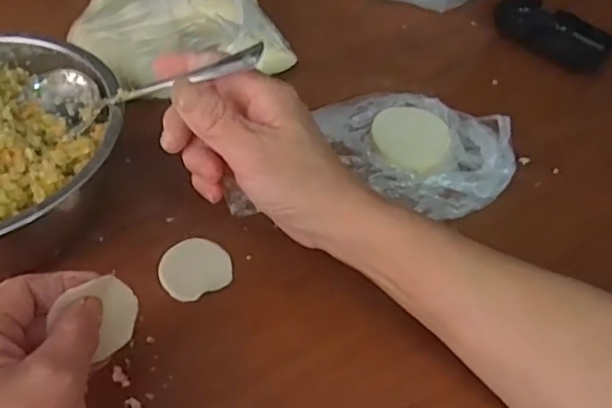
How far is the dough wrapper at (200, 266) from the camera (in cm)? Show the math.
Opposite edges: (157, 270), (233, 270)
Actual span across the view ~ 4.8 cm
Apparent span = 233 - 157 = 76 px
Focal length ~ 620 px
Distance from the camera = focal length * actual span / apparent span = 620 * 4.8 / 76 = 39.2 cm
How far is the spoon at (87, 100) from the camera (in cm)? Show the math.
Opposite edges: (27, 93), (259, 62)
Actual span across the view ~ 14.2 cm
Apparent span = sqrt((259 - 27)**2 + (93 - 62)**2) = 234 px
Distance from the camera = focal length * actual span / apparent span = 620 * 14.2 / 234 = 37.6 cm
